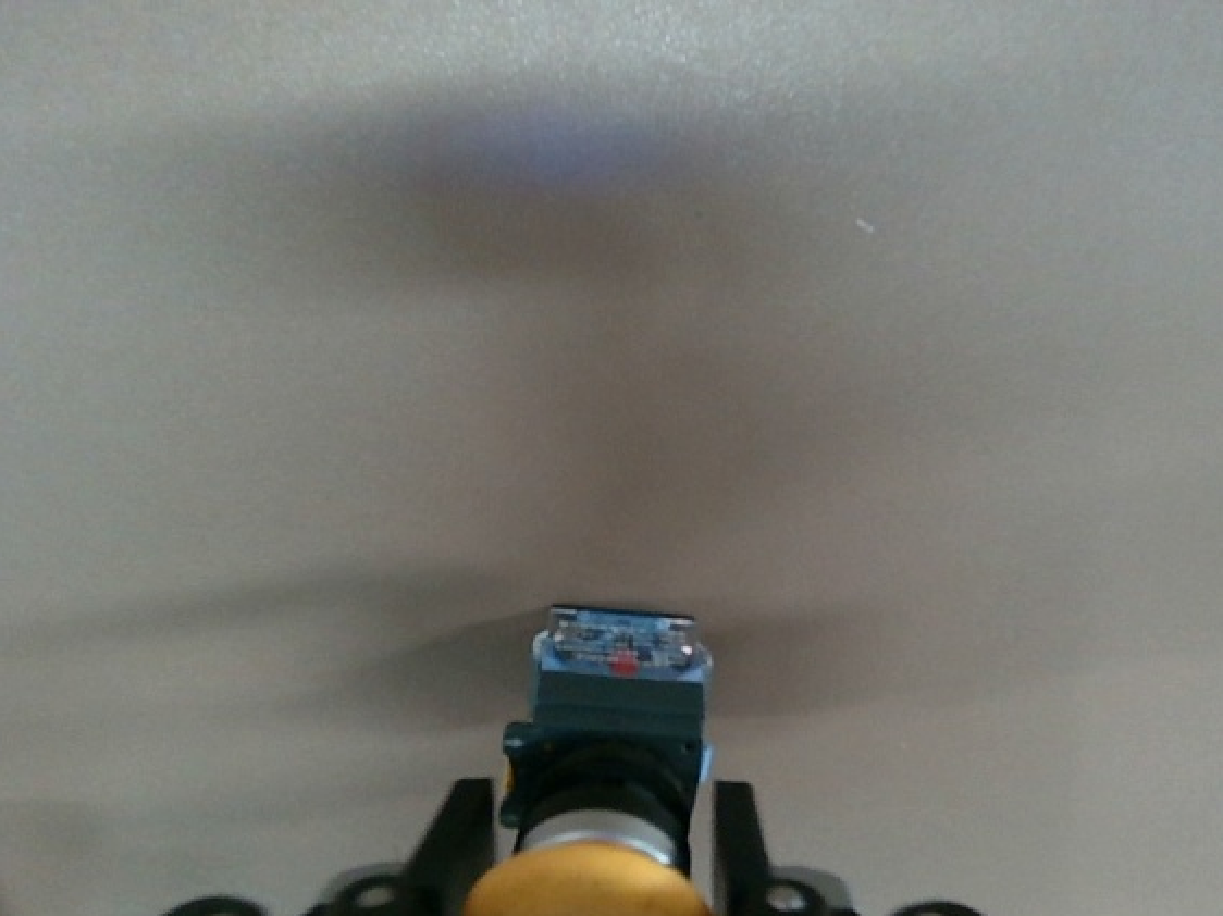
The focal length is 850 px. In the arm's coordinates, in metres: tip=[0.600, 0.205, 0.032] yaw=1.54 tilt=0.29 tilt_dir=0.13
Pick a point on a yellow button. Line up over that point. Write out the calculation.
Yellow button: at (595, 860)
Where the gripper would land: (609, 721)
Gap right in the image ≈ -0.001 m
Gap up in the image ≈ 0.029 m, after correcting for the viewing angle (in raw pixels, the point is below the landing spot)
Image right, in the arm's axes = (cos(yaw), sin(yaw)) = (cos(1.54), sin(1.54)) = (0.031, 1.000)
Image up, in the arm's axes = (-sin(yaw), cos(yaw)) = (-1.000, 0.031)
Move = gap right × image right + gap up × image up = -0.001 × (0.031, 1.000) + 0.029 × (-1.000, 0.031) = (-0.029, 0.000) m
New position = tip + move = (0.600, 0.205) + (-0.029, 0.000) = (0.571, 0.205) m
Length of the move = √((-0.029)² + 0.000²) = 0.029 m
Lined up to begin with (within 0.02 m)? 0.029 ≥ 0.02, so no
